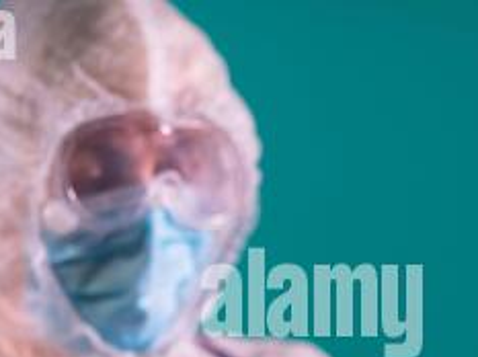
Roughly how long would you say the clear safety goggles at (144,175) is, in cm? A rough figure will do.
Best guess, 15 centimeters.
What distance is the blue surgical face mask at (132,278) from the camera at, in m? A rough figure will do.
It's roughly 1.38 meters from the lens.
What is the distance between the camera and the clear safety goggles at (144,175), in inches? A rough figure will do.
The clear safety goggles at (144,175) sits about 53 inches away.
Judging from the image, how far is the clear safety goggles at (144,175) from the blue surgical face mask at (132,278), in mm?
It's about 84 millimeters.
